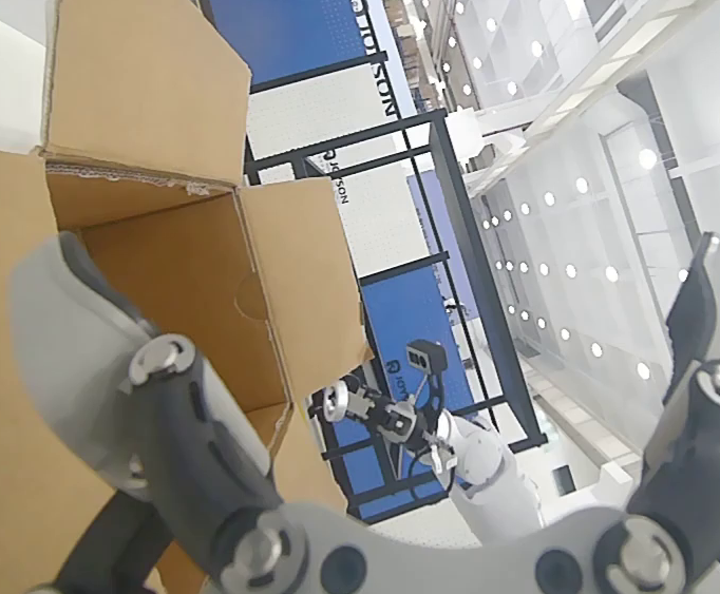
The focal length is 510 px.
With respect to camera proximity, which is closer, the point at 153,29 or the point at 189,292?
the point at 153,29

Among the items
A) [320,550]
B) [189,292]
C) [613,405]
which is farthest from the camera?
[613,405]

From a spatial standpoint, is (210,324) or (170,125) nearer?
(170,125)

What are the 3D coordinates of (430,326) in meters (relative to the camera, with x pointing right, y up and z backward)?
(0.451, -0.192, -3.313)

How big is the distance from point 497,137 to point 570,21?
1.641 m

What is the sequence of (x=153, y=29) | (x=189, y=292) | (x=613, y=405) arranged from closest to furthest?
(x=153, y=29), (x=189, y=292), (x=613, y=405)

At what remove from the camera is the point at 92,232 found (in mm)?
533

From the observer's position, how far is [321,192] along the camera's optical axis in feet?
1.831

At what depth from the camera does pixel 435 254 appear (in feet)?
10.619

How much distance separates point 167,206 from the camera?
1.626 feet

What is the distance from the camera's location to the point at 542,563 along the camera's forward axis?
6.4 centimetres

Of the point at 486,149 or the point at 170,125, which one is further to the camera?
the point at 486,149

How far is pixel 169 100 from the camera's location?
0.322 metres

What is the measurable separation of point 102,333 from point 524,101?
20.764ft

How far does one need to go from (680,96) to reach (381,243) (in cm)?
402.4

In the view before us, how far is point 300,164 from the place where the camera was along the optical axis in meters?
1.138

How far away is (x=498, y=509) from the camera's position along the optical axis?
0.776m

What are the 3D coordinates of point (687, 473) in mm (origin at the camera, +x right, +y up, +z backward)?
(46, -25, -67)

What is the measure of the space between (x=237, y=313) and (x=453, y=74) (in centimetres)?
573.6

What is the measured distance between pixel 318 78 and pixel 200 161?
3187 millimetres

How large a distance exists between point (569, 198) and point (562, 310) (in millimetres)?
1561

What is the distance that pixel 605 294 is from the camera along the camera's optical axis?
19.925ft

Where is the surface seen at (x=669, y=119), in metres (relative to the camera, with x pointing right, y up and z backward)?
(3.410, 1.926, -4.899)
